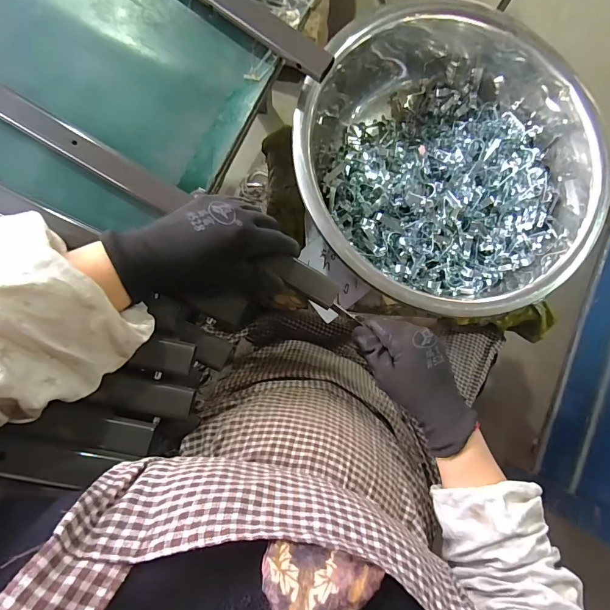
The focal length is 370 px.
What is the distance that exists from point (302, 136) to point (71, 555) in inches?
16.37

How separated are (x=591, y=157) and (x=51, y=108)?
0.601 meters

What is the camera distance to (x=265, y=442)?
31.8 cm

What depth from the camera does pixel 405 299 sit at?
40.8 cm

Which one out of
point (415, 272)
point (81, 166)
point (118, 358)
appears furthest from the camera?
point (415, 272)

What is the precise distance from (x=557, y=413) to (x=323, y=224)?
902 mm

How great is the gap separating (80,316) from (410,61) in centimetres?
52.3

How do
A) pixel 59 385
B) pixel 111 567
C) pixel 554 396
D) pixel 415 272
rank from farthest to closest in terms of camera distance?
pixel 554 396, pixel 415 272, pixel 59 385, pixel 111 567

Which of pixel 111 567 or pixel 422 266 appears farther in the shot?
pixel 422 266

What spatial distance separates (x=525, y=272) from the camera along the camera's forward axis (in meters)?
0.476

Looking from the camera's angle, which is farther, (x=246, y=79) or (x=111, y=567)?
(x=246, y=79)

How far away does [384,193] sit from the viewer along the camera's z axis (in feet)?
1.589

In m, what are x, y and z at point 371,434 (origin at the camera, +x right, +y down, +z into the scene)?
(0.069, 0.133, 0.372)

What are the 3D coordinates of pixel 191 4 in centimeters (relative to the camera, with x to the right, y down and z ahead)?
(-11.6, -31.1, 42.6)

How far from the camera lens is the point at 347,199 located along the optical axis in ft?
1.600

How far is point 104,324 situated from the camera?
0.279m

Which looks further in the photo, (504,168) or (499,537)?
(504,168)

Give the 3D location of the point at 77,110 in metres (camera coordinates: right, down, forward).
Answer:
(-0.216, -0.185, 0.394)

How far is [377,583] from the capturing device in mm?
158

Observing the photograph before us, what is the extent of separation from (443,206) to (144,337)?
1.273 ft

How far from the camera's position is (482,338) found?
0.596 metres

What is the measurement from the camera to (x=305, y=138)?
1.434ft

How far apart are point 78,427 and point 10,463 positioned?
0.047 metres
